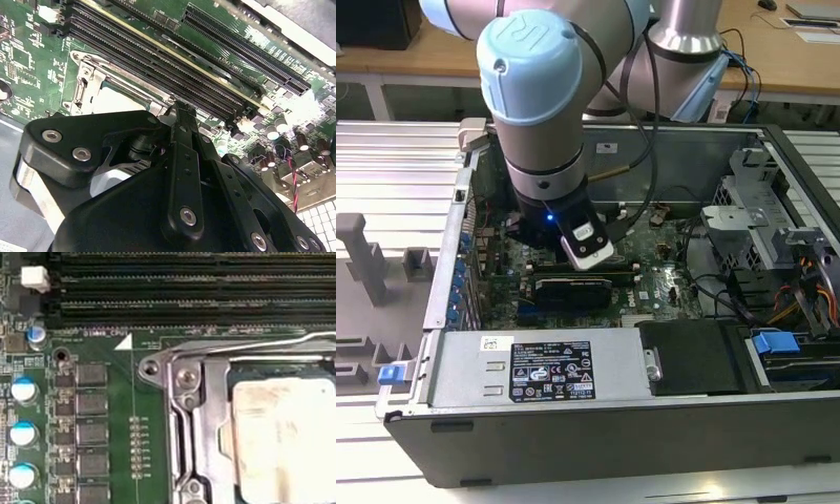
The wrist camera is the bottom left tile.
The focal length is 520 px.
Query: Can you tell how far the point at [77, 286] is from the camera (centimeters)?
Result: 18.7 cm.
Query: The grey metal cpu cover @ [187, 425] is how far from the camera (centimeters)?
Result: 18.1 cm.
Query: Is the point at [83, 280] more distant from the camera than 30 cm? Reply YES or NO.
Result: NO.
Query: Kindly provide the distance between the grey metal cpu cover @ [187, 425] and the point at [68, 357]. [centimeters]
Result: 4.9 cm.
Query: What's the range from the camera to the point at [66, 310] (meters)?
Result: 0.184 m.
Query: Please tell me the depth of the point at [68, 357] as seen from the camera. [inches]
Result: 7.3 in.
